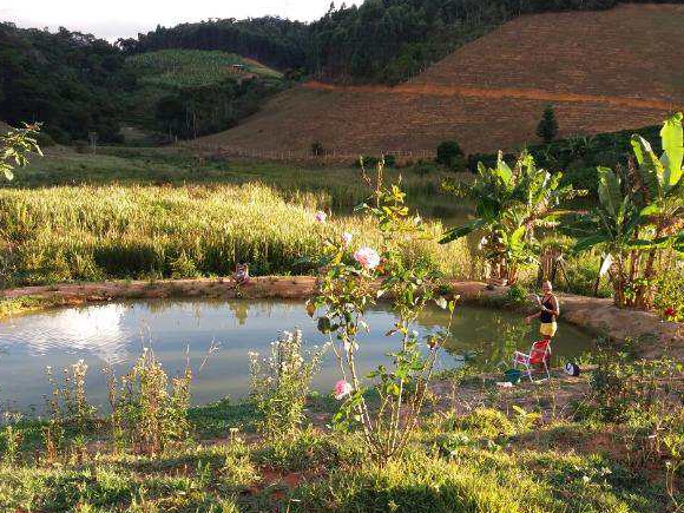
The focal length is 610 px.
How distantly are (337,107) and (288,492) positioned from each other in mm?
67300

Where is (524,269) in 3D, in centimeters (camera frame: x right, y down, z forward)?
(381, 27, 1276)

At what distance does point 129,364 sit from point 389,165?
34.9 metres

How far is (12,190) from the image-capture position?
17728 millimetres

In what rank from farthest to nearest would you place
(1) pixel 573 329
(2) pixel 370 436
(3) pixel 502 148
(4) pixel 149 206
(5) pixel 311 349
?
(3) pixel 502 148 → (4) pixel 149 206 → (1) pixel 573 329 → (5) pixel 311 349 → (2) pixel 370 436

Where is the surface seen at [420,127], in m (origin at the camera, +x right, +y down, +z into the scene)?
(7.42, -12.15, 57.94)

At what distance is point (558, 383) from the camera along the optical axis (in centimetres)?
714

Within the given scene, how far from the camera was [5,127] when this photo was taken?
49830 mm

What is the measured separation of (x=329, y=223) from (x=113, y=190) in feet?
23.4

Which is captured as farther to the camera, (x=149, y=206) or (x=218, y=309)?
(x=149, y=206)

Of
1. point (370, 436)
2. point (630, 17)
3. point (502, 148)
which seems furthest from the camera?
point (630, 17)

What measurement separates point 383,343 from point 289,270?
5197 mm

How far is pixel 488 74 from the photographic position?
61001 millimetres

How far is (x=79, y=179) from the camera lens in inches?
1048

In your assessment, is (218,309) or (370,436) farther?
(218,309)

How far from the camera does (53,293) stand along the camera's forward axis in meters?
11.7

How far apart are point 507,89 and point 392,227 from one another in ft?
193

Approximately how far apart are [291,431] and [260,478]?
1140mm

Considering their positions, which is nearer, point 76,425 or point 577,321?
point 76,425

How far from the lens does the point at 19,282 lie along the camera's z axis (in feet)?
41.4

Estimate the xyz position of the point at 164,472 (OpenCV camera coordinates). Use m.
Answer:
(-1.20, 1.46, 4.16)

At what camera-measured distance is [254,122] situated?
238ft

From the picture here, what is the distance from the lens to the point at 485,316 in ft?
36.7
